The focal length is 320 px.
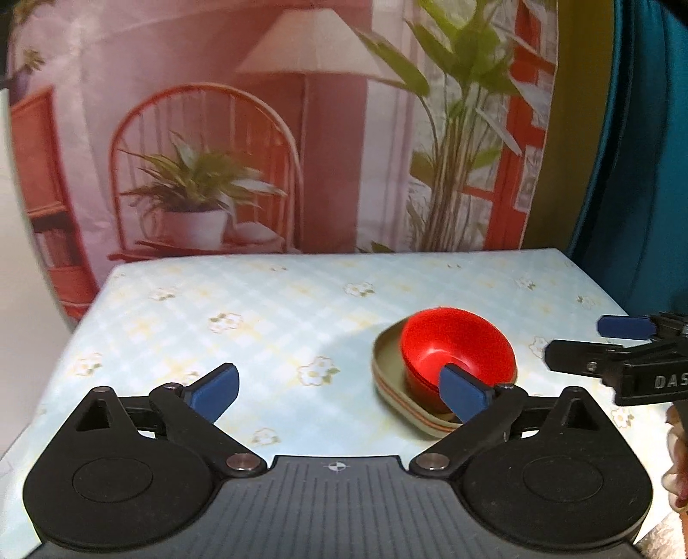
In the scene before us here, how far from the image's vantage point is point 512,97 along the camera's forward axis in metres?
0.481

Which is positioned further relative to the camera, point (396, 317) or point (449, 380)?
point (396, 317)

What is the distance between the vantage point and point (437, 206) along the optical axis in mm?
624

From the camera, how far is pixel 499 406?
0.267 ft

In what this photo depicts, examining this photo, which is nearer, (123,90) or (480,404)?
(480,404)

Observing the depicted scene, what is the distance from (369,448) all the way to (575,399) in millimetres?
251

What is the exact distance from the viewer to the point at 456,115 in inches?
20.06

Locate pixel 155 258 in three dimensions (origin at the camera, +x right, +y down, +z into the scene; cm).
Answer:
(-41.7, -6.9, 64.8)

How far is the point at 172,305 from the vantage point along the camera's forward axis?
0.450m

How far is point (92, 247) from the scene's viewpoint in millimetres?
607

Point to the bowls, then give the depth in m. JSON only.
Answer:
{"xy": [457, 353], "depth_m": 0.346}

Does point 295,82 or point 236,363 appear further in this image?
point 295,82

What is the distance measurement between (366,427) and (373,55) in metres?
0.558

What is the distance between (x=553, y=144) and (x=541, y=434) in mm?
743

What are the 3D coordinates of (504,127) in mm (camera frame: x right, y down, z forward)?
(333, -321, 519)

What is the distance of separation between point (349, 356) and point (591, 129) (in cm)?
80.9

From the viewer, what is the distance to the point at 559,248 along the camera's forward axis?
0.763 meters

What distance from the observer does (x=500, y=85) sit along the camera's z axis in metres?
0.467
